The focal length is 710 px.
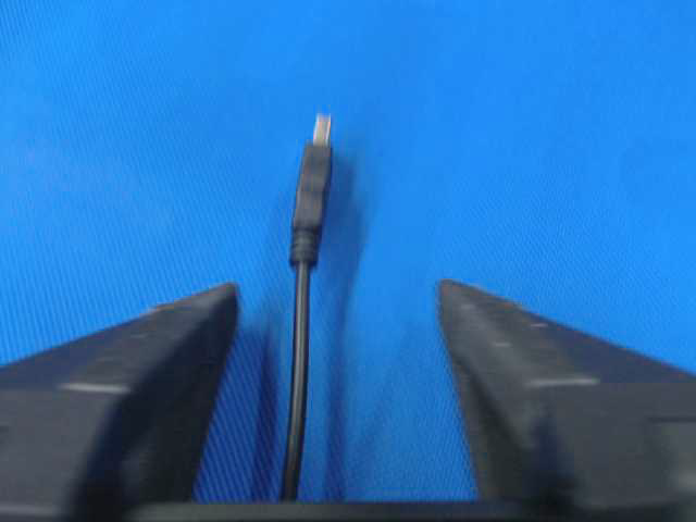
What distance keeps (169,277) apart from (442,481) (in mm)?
81

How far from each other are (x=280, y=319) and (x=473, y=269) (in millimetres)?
52

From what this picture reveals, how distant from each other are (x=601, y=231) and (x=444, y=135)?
0.05 metres

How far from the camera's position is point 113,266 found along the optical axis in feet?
0.58

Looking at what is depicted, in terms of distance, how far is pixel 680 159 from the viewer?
20.7 centimetres

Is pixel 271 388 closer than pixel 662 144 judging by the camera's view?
Yes

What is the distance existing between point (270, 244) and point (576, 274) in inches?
3.15

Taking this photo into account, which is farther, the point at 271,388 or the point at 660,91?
the point at 660,91

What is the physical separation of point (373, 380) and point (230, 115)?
8.9 centimetres

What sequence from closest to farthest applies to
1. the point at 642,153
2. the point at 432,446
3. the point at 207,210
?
the point at 432,446, the point at 207,210, the point at 642,153

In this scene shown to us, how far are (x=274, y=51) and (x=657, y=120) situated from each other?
4.68 inches

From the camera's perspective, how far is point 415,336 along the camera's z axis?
173mm

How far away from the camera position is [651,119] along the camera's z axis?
21.5 centimetres

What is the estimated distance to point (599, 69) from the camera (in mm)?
226

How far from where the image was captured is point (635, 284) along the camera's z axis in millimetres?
183

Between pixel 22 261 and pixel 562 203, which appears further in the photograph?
pixel 562 203

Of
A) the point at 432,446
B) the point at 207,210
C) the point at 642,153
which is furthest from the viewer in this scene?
the point at 642,153

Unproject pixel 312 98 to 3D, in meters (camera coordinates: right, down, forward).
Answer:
(-0.009, -0.051, 0.209)

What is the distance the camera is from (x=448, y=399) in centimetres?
16.4

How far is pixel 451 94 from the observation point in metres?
0.22

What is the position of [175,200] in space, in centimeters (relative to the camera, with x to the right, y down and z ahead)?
(-4.4, -1.9, 18.7)

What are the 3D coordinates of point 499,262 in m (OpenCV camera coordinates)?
(0.041, -0.002, 0.186)

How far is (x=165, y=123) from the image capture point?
7.90 inches
